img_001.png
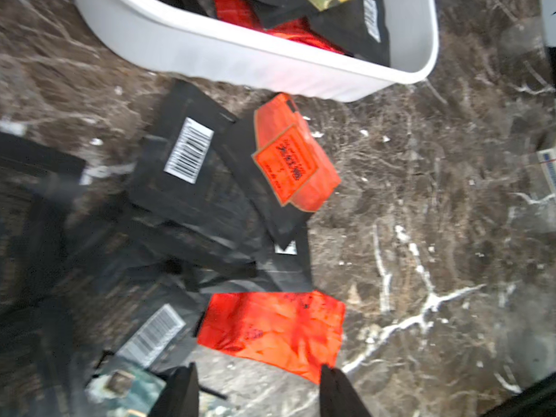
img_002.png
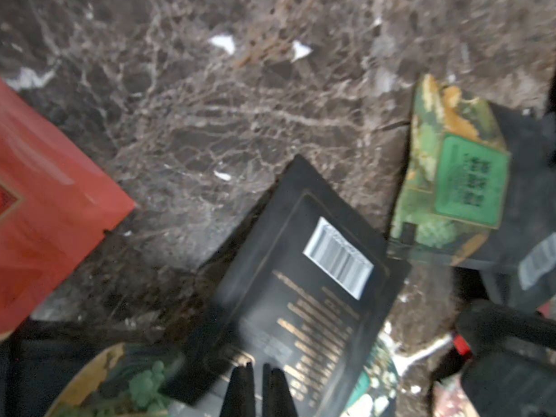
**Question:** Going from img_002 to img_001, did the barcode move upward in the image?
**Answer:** yes

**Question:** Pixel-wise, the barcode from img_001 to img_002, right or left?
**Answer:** right

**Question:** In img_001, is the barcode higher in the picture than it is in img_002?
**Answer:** yes

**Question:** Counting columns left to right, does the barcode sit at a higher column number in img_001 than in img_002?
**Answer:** no

